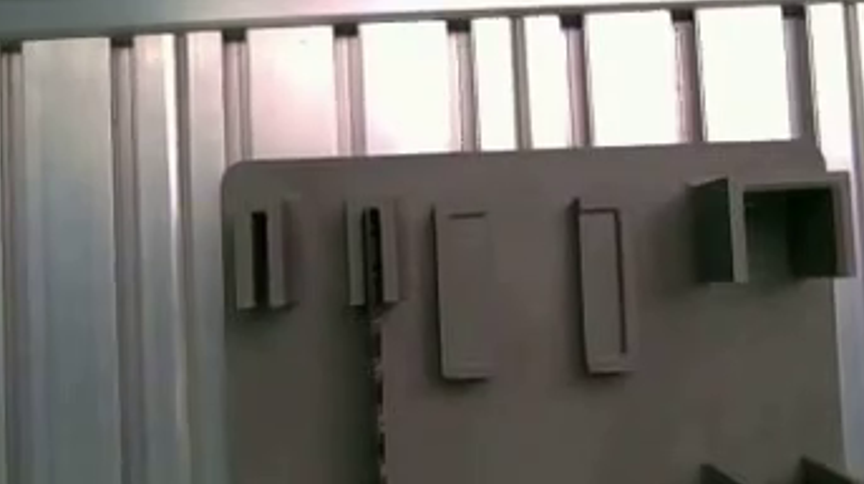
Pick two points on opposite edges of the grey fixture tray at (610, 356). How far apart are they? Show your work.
True size ~ 20.5 cm
Opposite edges: (233, 447), (840, 422)
Apparent size = sqrt((840 - 233)**2 + (447 - 422)**2) = 608 px
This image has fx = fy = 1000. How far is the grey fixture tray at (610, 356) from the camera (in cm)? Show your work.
Depth = focal length * true size / apparent size = 1000 * 20.5 / 608 = 33.7 cm
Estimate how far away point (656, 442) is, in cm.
33.6
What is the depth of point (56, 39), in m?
0.35
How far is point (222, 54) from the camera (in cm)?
35.0
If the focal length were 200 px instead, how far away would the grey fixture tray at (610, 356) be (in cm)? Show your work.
Depth = focal length * true size / apparent size = 200 * 20.5 / 608 = 6.7 cm
